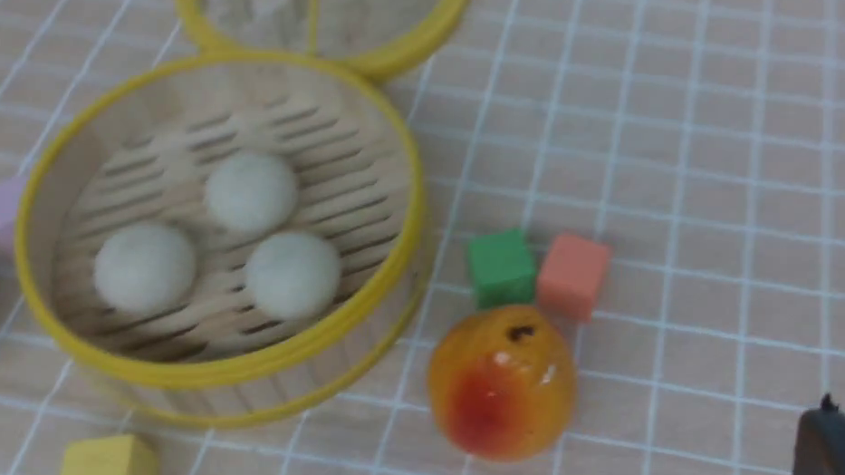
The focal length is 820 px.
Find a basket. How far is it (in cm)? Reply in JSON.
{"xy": [212, 366], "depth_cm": 41.1}
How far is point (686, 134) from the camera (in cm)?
58.2
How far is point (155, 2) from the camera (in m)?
0.639
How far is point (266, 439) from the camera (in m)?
0.461
